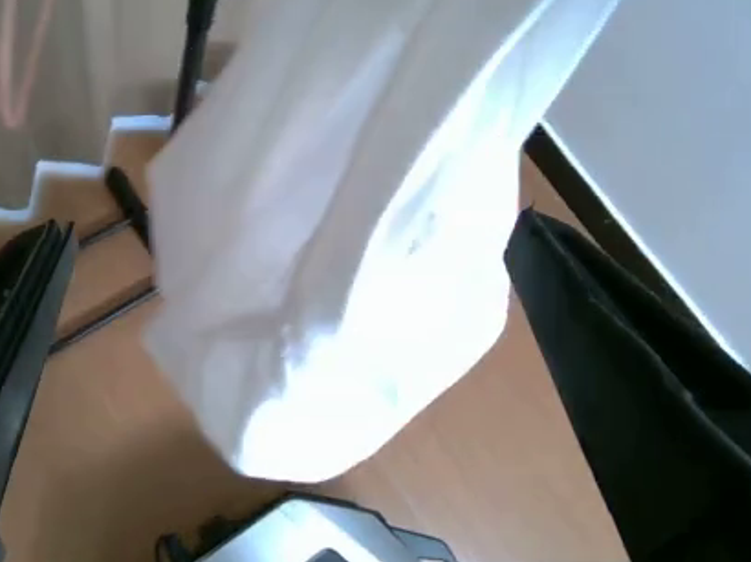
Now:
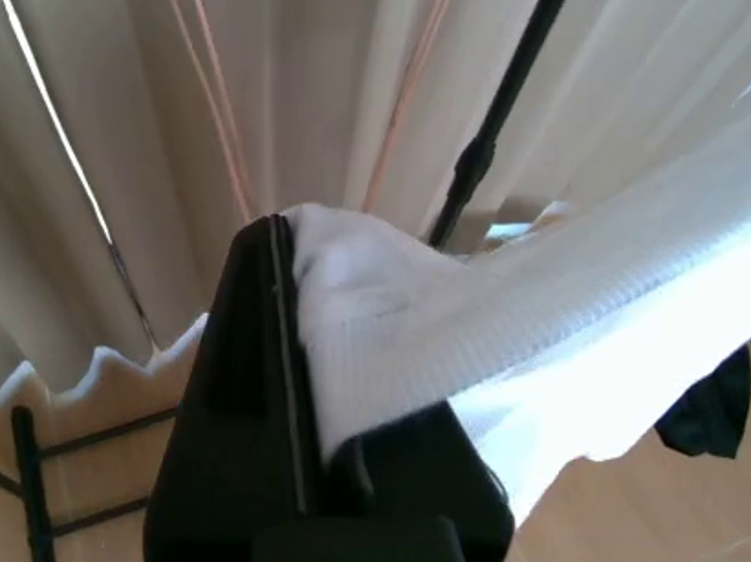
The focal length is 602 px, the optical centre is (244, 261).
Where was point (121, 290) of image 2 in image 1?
out of view
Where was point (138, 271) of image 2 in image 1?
out of view
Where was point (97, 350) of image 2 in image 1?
out of view
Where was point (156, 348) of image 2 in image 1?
out of view
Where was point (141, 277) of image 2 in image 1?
out of view
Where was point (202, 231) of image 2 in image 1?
out of view
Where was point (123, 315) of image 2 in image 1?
out of view
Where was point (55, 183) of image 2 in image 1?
out of view
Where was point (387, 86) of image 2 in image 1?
out of view
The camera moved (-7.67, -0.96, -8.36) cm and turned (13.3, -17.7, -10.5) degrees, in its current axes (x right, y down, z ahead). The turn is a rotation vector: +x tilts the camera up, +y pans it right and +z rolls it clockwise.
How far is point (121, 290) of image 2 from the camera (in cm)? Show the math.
Same point in image 1: out of view, so can't triangulate
Depth ~ 109.8 cm
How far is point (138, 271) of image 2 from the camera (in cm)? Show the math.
Same point in image 1: out of view, so can't triangulate
Depth ~ 107.0 cm
